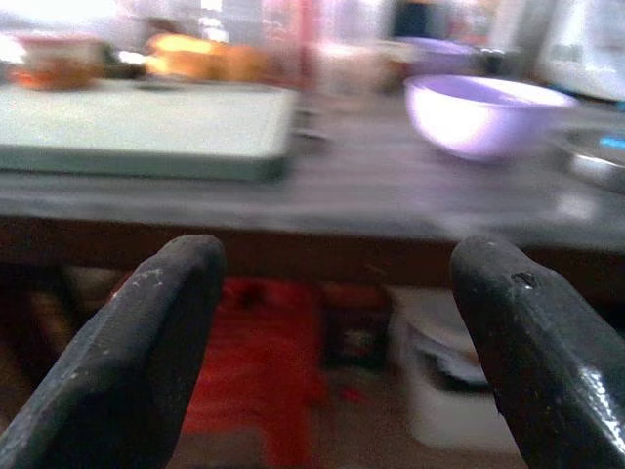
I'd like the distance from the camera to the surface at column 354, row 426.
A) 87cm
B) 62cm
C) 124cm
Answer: A) 87cm
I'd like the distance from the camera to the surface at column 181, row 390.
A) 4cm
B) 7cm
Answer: B) 7cm
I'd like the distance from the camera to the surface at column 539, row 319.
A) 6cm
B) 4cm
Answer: A) 6cm
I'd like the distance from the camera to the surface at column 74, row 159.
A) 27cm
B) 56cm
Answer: A) 27cm
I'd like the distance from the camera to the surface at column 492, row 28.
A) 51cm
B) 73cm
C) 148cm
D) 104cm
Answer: B) 73cm
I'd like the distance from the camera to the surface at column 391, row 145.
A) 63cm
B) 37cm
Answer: B) 37cm
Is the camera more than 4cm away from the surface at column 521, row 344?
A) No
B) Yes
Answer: B) Yes
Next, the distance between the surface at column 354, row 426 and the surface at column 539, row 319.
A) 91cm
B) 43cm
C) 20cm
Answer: A) 91cm
